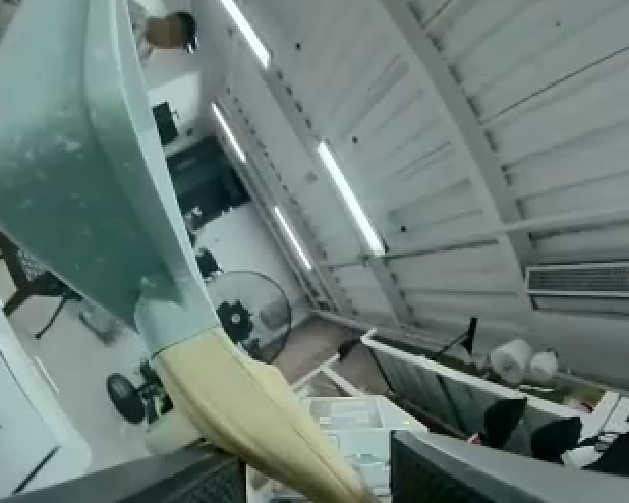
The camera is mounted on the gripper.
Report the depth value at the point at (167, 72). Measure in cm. Looks like 400.3cm.
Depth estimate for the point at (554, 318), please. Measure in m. The depth is 1.638m.
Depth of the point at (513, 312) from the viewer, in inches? Close to 89.2in.
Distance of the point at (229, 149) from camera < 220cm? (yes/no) no
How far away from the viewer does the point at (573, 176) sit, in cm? Maybe 141.9cm.
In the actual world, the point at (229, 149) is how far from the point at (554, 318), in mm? Around 4229mm, point to point.
